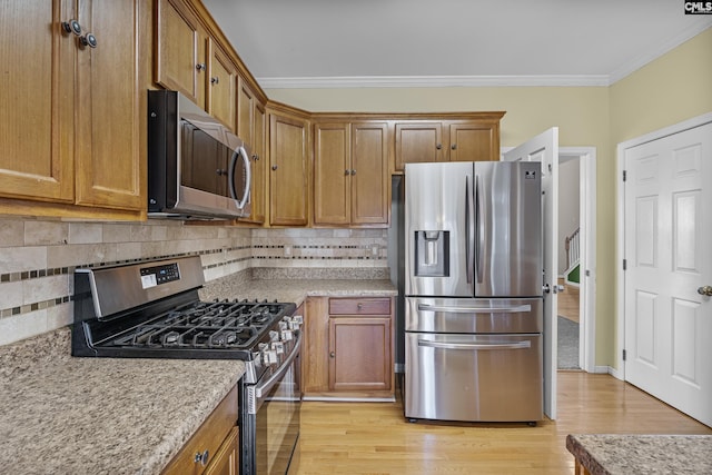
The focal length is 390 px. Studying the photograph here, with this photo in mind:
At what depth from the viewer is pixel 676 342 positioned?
9.24 feet

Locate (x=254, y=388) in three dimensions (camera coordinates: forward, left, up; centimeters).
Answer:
(130, 34, -51)

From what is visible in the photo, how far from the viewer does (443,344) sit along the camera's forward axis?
8.63 feet

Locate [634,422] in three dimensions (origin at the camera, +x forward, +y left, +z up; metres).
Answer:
(2.68, -1.92, -1.27)

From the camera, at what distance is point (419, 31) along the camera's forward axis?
2697 mm

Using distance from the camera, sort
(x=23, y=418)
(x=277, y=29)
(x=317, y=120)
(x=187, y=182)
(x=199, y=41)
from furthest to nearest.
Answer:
(x=317, y=120) → (x=277, y=29) → (x=199, y=41) → (x=187, y=182) → (x=23, y=418)

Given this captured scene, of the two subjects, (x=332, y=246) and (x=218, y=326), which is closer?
(x=218, y=326)

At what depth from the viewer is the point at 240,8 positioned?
2.43 metres

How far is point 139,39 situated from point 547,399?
3.09m

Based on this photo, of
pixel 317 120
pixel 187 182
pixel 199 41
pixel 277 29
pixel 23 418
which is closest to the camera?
pixel 23 418

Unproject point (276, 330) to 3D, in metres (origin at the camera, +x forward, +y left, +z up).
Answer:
(1.75, 0.36, -0.42)

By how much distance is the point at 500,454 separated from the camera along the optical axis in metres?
2.30

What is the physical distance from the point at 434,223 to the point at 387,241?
94 centimetres

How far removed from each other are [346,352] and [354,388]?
0.94ft

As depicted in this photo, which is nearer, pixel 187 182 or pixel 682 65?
pixel 187 182

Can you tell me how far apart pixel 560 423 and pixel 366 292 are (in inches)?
63.3

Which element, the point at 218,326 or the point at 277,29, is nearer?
the point at 218,326

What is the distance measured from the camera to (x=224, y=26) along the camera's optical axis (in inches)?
104

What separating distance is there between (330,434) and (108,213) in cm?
202

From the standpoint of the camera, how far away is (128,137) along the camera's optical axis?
120 cm

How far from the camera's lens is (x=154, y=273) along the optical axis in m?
1.77

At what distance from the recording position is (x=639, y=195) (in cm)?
320

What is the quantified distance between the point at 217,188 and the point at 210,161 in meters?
0.13
